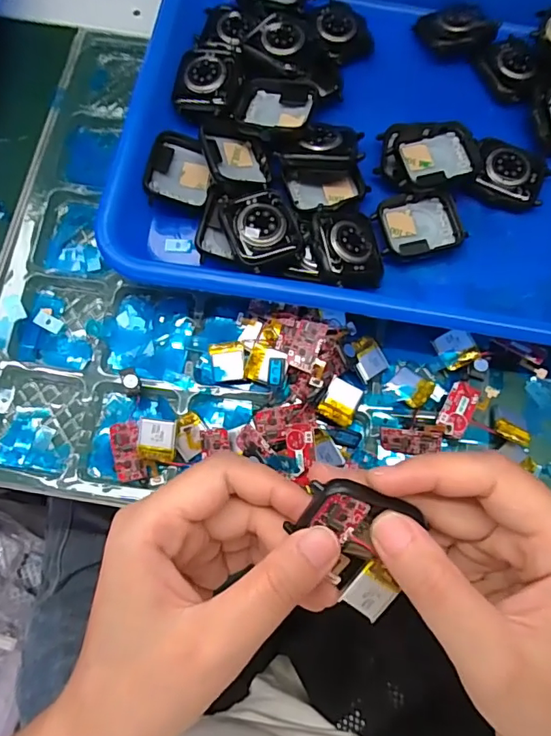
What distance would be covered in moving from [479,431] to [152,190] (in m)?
0.210

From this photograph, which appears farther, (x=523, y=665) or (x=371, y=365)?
(x=371, y=365)

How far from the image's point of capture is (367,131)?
0.930ft

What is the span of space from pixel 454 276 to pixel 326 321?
7.8 cm

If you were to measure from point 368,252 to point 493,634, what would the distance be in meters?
0.177

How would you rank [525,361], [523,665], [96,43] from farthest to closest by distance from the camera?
[96,43], [525,361], [523,665]

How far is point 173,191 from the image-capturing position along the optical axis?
0.881 feet

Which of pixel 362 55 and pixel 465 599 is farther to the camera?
pixel 362 55

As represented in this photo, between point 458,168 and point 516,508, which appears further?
point 458,168

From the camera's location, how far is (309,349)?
250mm

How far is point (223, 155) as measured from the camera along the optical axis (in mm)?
272

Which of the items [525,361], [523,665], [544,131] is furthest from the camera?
[544,131]

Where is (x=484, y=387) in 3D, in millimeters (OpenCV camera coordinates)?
(108, 10, 256)

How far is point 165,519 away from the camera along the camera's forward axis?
0.172 meters

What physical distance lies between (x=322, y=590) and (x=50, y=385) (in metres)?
0.175

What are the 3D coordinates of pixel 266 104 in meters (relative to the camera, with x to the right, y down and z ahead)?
(-0.005, -0.148, 0.279)

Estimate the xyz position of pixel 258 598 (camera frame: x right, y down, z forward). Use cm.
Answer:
(-0.6, 7.4, 16.0)

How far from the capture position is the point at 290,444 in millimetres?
234

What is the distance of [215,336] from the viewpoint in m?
0.266

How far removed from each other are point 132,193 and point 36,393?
0.379 ft

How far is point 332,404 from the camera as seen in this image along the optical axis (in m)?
0.246

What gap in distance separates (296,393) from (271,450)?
0.105 ft

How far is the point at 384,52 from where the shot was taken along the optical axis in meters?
0.302
